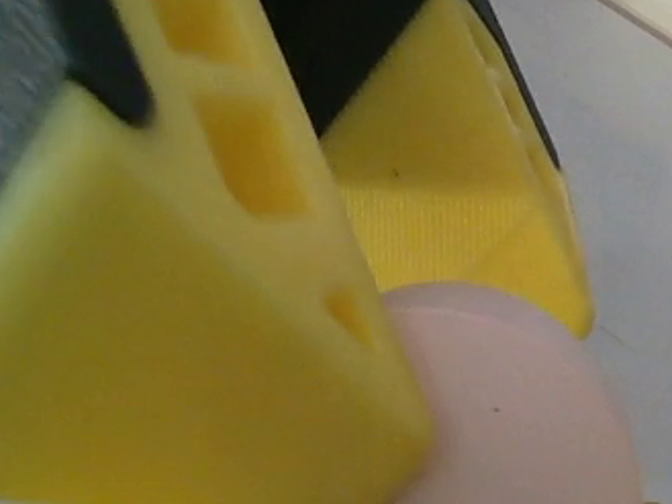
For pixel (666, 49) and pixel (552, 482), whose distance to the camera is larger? Pixel (666, 49).
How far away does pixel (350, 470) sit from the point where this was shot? 0.067 m.
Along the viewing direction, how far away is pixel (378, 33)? 0.128 m.
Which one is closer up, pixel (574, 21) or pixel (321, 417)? Pixel (321, 417).
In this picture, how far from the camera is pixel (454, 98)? 0.124 m.
